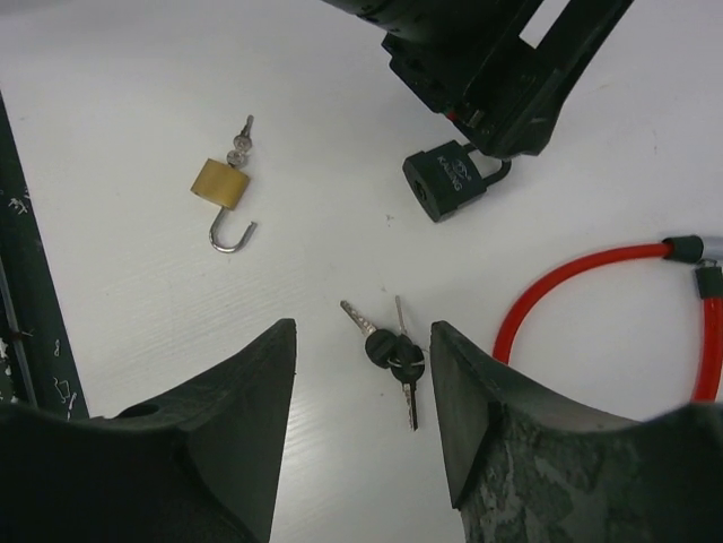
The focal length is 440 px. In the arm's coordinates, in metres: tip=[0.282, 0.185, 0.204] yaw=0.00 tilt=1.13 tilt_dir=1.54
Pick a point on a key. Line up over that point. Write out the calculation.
Key: pixel (380, 344)
Spot straight below the gripper: (350, 366)
Error right in the picture ≈ 0.021 m
Error up in the picture ≈ 0.016 m
Picture right, in the arm's axes = (cos(yaw), sin(yaw)) = (cos(0.00), sin(0.00)) = (1.000, 0.000)
Picture up, in the arm's axes = (-sin(yaw), cos(yaw)) = (0.000, 1.000)
Move = error right × picture right + error up × picture up = 0.021 × (1.000, 0.000) + 0.016 × (0.000, 1.000) = (0.021, 0.016) m
Target = tip + move = (0.282, 0.185) + (0.021, 0.016) = (0.303, 0.201) m
Distance to move = √(0.021² + 0.016²) = 0.026 m
Lined up before moving (within 0.02 m)? 0.026 ≥ 0.02, so no
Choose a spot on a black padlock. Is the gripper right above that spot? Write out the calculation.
Black padlock: pixel (443, 175)
Spot straight below the gripper: (350, 366)
Error right in the picture ≈ 0.072 m
Error up in the picture ≈ 0.146 m
Picture right, in the arm's axes = (cos(yaw), sin(yaw)) = (cos(0.00), sin(0.00)) = (1.000, 0.000)
Picture up, in the arm's axes = (-sin(yaw), cos(yaw)) = (0.000, 1.000)
Move = error right × picture right + error up × picture up = 0.072 × (1.000, 0.000) + 0.146 × (0.000, 1.000) = (0.072, 0.146) m
Target = tip + move = (0.282, 0.185) + (0.072, 0.146) = (0.354, 0.331) m
Distance to move = √(0.072² + 0.146²) = 0.163 m
Lined up (within 0.02 m)? 0.163 ≥ 0.02, so no
